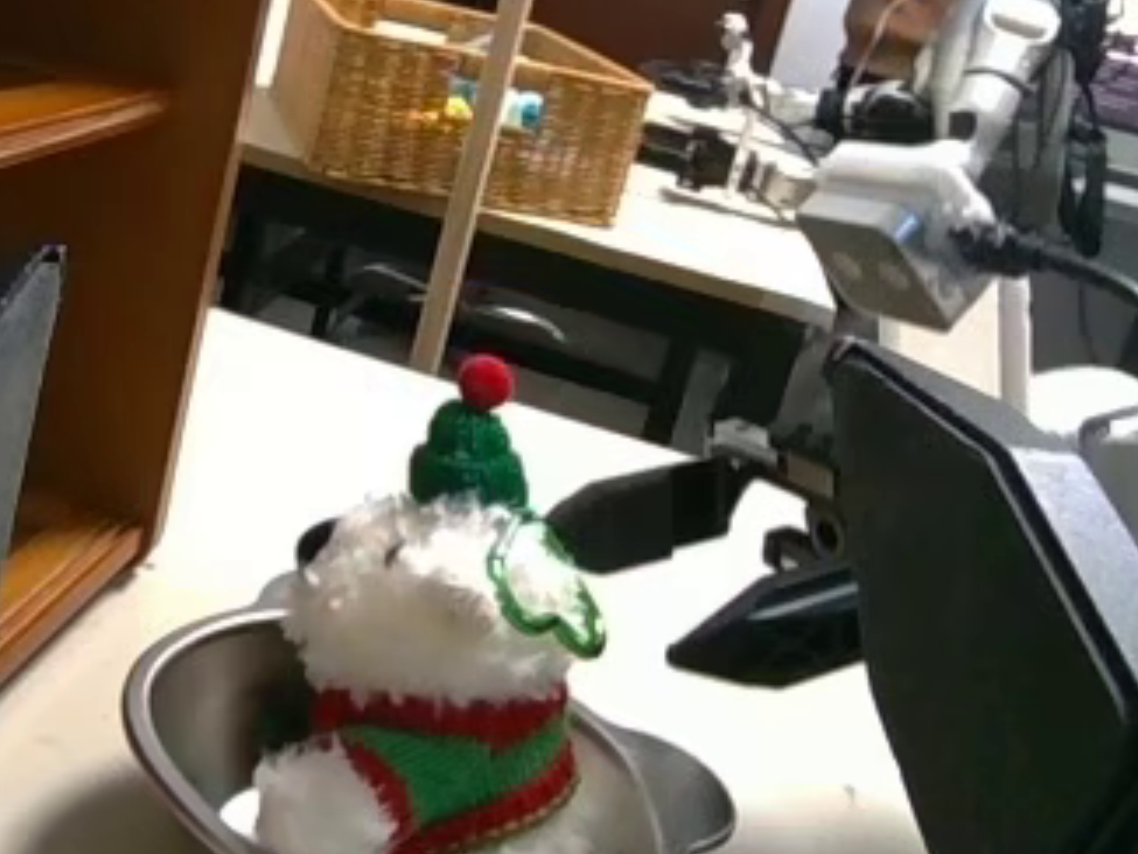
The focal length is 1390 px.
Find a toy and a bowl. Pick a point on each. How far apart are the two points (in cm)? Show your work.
Toy: pixel (439, 617), depth ~ 32.9 cm
Bowl: pixel (218, 694), depth ~ 38.7 cm
Gap across the image ~ 7.0 cm
Depth gap = 38.7 - 32.9 = 5.8 cm
Total distance = sqrt(gap across the image**2 + depth gap**2) = sqrt(7.0**2 + 5.8**2) = 9.1 cm
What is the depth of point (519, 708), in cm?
33.6
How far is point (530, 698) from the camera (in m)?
0.335
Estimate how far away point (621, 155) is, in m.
1.149
